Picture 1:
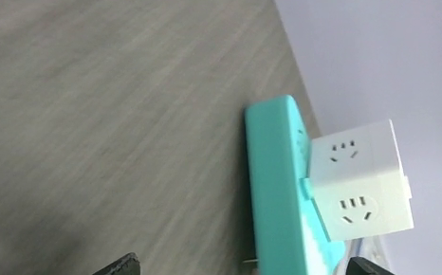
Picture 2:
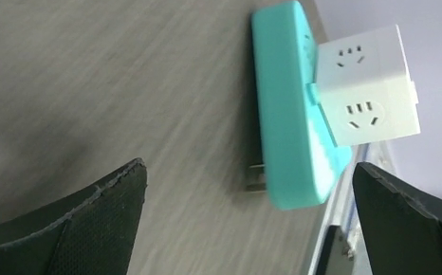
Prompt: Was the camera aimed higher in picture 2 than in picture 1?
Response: No

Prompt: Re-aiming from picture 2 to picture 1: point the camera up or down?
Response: Up

